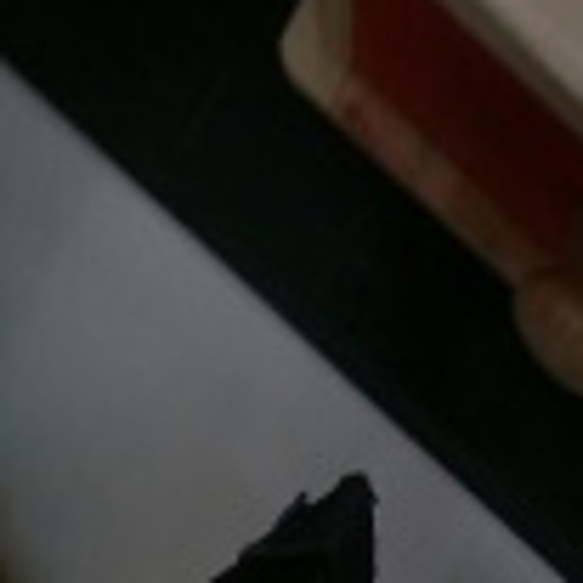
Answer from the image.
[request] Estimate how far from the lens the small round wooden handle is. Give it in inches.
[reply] about 5.7in
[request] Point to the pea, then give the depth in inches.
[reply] I can't find the pea in this picture.
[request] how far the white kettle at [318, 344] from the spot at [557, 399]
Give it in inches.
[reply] This photo doesn't show any white kettle.
